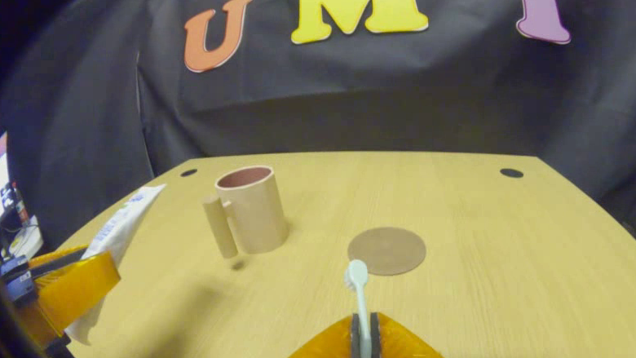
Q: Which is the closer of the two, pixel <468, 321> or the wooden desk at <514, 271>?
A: pixel <468, 321>
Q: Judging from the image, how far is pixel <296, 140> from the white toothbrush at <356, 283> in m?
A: 0.641 metres
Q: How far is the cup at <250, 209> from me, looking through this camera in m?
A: 0.290 metres
